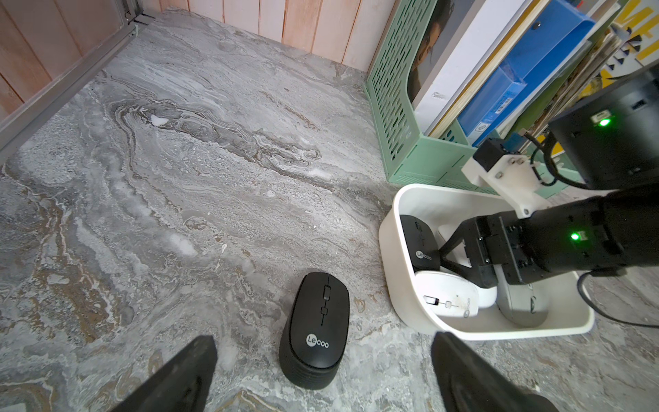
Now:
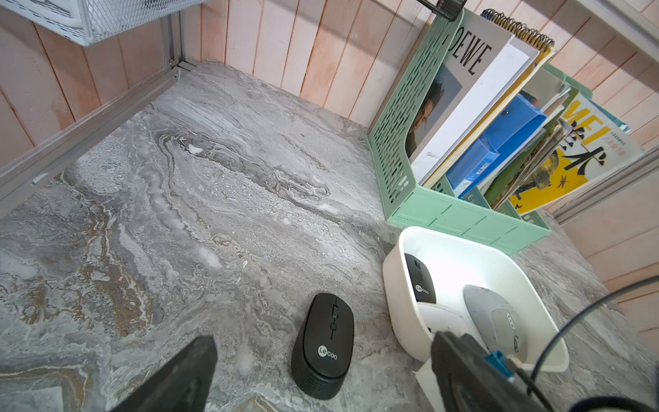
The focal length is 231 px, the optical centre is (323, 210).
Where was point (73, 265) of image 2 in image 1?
[26, 270]
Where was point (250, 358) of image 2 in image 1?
[234, 351]
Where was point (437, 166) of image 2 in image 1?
[447, 108]
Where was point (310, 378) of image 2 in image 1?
[298, 370]
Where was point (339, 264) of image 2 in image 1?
[334, 236]
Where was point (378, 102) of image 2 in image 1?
[374, 37]
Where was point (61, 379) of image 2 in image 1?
[24, 395]
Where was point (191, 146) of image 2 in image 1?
[153, 117]
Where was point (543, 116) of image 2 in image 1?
[589, 23]
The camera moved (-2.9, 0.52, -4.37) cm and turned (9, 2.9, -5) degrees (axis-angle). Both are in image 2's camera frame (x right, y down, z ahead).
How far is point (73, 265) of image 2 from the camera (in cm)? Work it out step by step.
In image 1: (26, 270)
Lens distortion: small
With the camera's turn undone = (26, 270) rotated by (-9, -2.9, 5) degrees = (-30, 286)
Parallax in x = -30 - 73 = -103 px
Pixels from centre = -30 - 323 = -353 px
Depth = (focal length * move right - pixels from centre * move ahead) / parallax = (231 * (-2.9) - (-353) * (-4.37)) / (-103) = (-669.9 - 1542.61) / (-103) = -2212.51 / (-103) = 21.5 cm
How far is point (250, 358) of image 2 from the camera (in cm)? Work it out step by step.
In image 1: (234, 351)
Lens distortion: small, but non-square pixels can throw off triangulation
Depth ~ 22.3 cm
